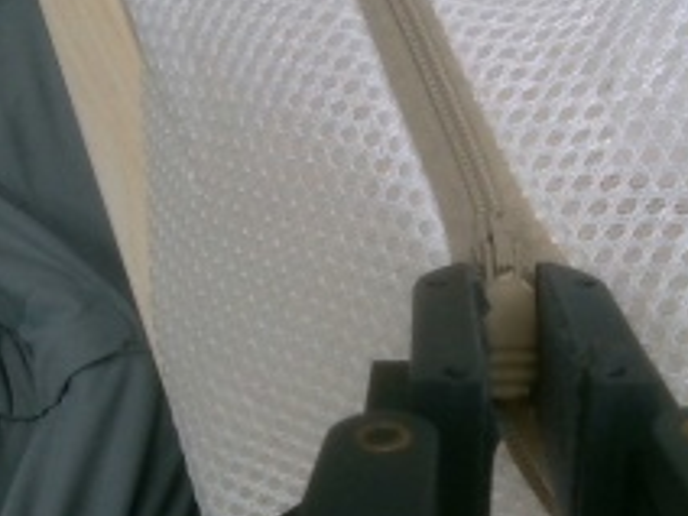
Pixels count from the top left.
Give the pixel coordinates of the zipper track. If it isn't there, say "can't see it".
(x=400, y=50)

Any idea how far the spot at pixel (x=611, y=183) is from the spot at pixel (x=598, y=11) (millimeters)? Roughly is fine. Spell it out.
forty-five millimetres

